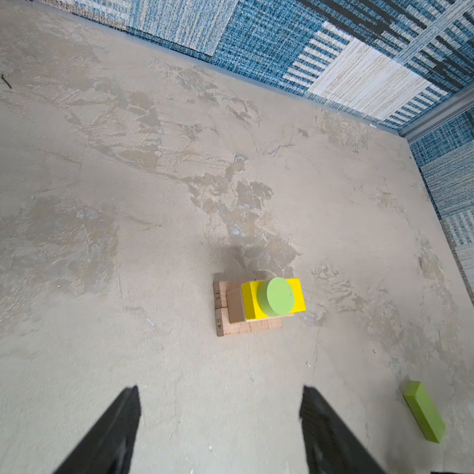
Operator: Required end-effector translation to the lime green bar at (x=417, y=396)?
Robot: right by 26.2 centimeters, down by 26.8 centimeters, forward by 16.1 centimeters
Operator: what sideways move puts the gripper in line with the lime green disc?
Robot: right by 4.9 centimeters
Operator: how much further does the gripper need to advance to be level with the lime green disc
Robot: 12.1 centimeters
